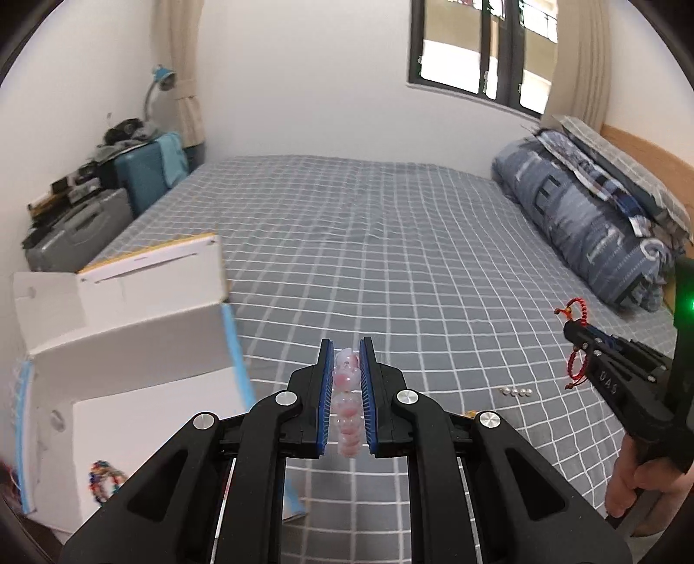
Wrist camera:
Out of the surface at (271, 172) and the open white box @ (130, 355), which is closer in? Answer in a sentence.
Of the surface at (271, 172) and the open white box @ (130, 355), the one in front from the camera's view is the open white box @ (130, 355).
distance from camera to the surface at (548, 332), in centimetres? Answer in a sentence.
The distance between the lens and the surface at (548, 332) is 41.5 cm.
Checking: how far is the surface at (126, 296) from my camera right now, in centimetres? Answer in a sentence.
The camera sees the surface at (126, 296) at a depth of 39.2 cm.
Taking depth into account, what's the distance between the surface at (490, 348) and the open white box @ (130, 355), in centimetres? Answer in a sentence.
The surface at (490, 348) and the open white box @ (130, 355) sit about 53.3 cm from each other.
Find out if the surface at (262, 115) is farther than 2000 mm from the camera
no
